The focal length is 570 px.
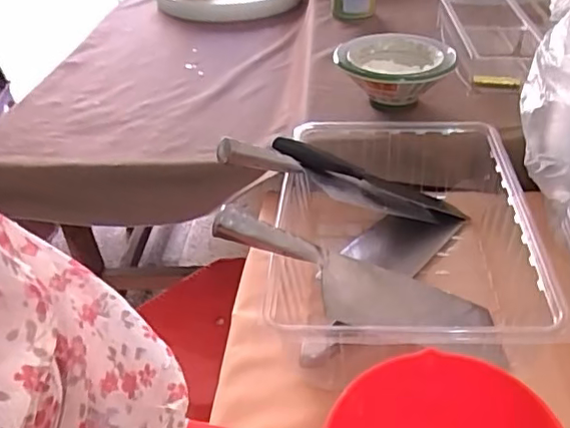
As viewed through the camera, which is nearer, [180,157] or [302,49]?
[180,157]

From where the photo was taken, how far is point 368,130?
79.6 centimetres

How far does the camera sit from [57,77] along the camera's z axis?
4.133 ft

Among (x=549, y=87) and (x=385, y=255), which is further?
(x=385, y=255)

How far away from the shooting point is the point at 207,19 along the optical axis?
5.210 ft

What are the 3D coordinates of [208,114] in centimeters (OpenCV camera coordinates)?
(-14.2, -18.8, 110.1)

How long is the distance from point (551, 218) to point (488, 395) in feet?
1.079

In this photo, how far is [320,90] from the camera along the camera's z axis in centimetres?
97.6

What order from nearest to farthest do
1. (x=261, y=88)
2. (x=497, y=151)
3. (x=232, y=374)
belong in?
(x=232, y=374) < (x=497, y=151) < (x=261, y=88)

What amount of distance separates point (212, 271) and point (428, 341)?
68.8 centimetres

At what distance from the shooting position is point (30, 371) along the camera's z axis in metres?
0.166

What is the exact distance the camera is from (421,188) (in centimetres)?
81.7

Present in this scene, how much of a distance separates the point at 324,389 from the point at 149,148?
60.8cm

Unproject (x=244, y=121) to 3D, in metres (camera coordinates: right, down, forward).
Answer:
(-0.073, -0.172, 1.076)

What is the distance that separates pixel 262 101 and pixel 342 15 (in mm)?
300

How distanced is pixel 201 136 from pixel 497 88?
517 millimetres

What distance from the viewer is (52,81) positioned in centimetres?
124.8

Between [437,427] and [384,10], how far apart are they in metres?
1.087

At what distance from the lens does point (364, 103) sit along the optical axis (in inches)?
36.20

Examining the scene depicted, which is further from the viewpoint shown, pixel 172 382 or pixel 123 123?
pixel 123 123

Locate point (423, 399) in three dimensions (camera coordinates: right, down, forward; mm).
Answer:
(122, 164, 491)

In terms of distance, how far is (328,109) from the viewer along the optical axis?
96.8 centimetres

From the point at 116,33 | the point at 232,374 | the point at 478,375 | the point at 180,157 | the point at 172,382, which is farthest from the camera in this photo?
the point at 116,33
